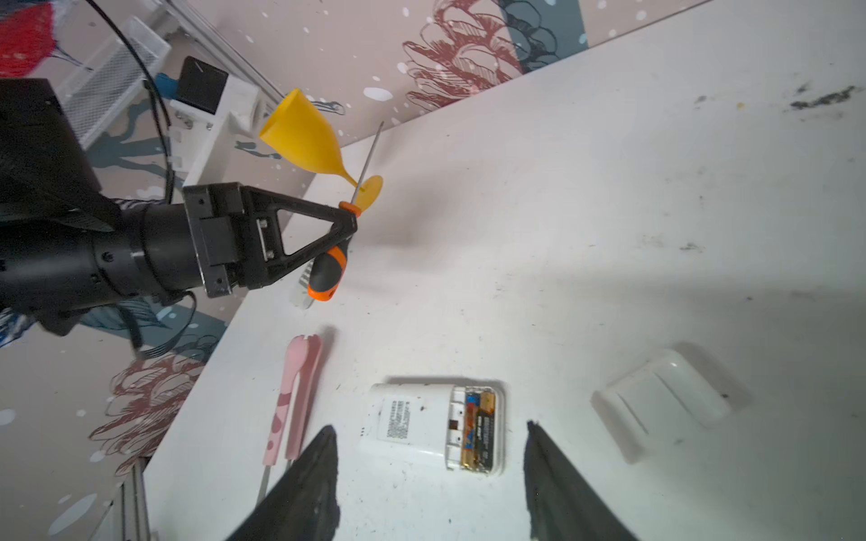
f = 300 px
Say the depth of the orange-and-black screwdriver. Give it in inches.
9.7 inches, roughly.
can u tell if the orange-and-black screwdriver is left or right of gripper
Going by the photo, left.
